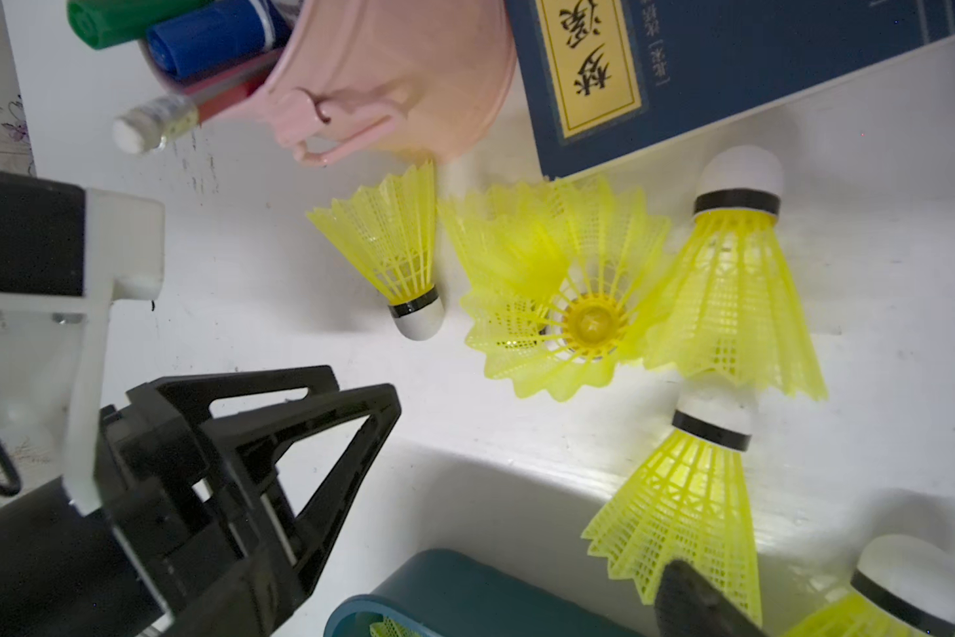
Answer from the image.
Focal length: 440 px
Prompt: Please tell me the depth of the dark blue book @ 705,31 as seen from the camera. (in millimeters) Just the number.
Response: 154

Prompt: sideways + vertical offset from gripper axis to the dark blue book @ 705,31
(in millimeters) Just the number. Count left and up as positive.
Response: [-87, 107]

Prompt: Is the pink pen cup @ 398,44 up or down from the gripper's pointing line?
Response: up

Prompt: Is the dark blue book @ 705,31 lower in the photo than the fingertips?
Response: no

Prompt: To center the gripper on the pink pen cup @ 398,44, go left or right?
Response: left

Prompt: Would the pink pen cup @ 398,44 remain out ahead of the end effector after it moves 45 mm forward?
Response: yes

